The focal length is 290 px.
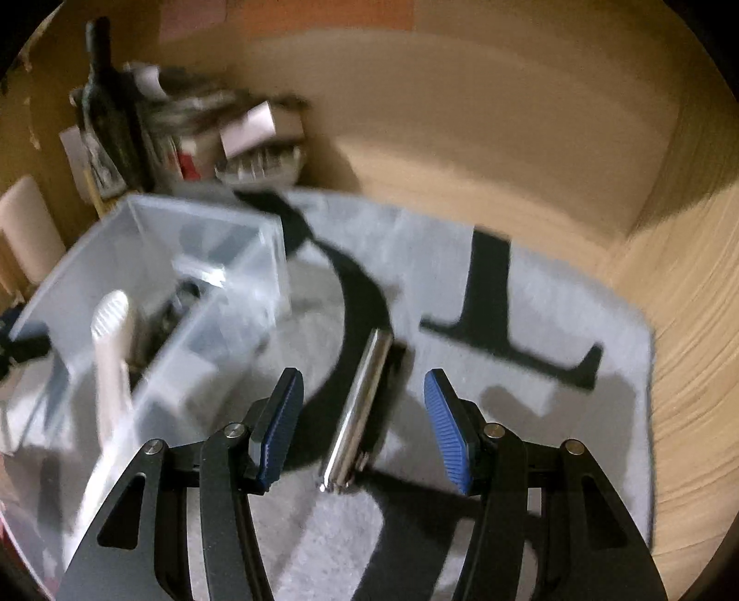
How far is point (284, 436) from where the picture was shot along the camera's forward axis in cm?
8.3

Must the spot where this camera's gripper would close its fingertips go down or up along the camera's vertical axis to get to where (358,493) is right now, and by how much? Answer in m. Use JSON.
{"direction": "down", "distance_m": 0.065}

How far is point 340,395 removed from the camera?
0.168m

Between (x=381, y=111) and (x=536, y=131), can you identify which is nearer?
(x=536, y=131)

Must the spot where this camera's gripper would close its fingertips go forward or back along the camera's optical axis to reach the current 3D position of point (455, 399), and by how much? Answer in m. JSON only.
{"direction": "back", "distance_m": 0.036}

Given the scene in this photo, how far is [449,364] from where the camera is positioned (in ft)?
0.611

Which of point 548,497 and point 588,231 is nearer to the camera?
point 548,497

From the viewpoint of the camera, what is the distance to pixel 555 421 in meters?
0.159

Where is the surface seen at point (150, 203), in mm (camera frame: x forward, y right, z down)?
(163, -162, -79)

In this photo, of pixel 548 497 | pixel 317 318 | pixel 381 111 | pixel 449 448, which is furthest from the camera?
pixel 381 111

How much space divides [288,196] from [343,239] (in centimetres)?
8.7

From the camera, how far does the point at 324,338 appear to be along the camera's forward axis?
193mm

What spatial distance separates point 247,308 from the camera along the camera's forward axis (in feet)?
0.508

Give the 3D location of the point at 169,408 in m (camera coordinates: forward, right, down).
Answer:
(0.104, -0.090, 0.048)

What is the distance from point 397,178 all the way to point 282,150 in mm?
141

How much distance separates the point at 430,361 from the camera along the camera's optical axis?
187mm

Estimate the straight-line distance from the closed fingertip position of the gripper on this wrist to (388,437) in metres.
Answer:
0.049

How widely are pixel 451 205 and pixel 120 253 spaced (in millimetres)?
358

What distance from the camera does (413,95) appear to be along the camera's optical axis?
0.790ft

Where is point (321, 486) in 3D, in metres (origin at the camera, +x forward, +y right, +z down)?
(0.130, -0.022, 0.097)

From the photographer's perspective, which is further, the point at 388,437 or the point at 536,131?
the point at 536,131

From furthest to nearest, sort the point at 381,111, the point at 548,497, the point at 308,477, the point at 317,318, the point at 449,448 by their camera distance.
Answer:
the point at 381,111 → the point at 317,318 → the point at 308,477 → the point at 449,448 → the point at 548,497

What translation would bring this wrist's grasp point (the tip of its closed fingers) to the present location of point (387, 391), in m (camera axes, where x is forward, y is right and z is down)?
(0.043, 0.014, 0.017)

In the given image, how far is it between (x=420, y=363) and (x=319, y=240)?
143 millimetres

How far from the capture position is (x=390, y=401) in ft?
0.550

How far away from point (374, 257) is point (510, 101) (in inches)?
8.84

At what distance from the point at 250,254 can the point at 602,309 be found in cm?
30.7
